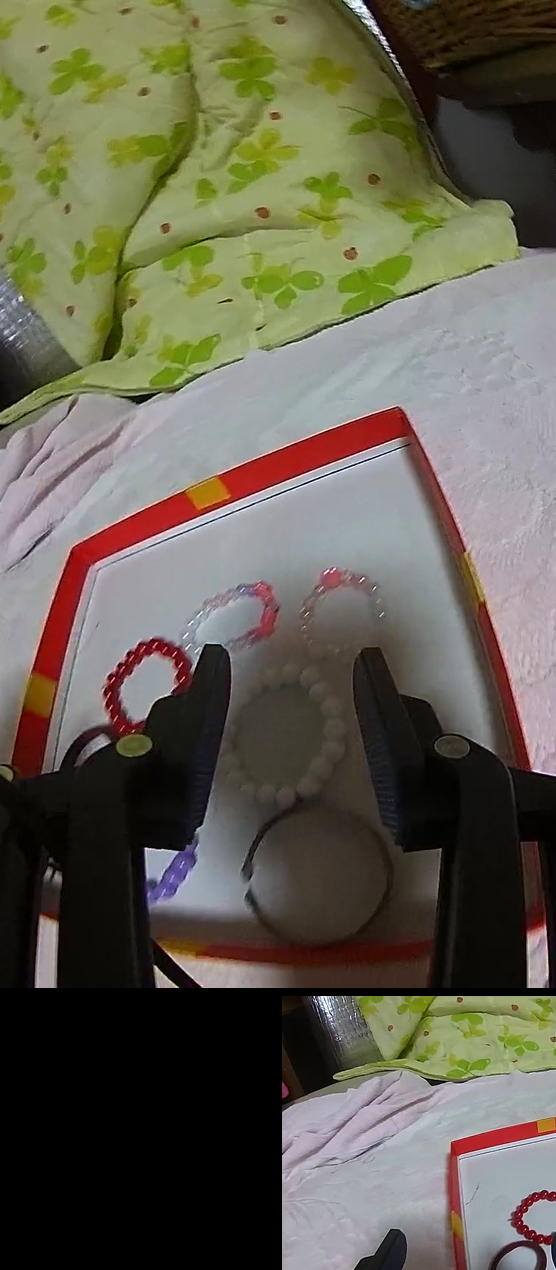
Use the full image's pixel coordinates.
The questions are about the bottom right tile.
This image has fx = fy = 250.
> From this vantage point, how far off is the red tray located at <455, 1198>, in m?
About 0.242 meters.
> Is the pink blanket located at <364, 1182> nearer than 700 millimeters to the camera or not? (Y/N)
Y.
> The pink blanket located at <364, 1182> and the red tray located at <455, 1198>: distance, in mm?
About 177 millimeters.
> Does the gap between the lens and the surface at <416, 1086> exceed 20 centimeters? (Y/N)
Y.
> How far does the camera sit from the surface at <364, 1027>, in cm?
About 82.9 centimeters.
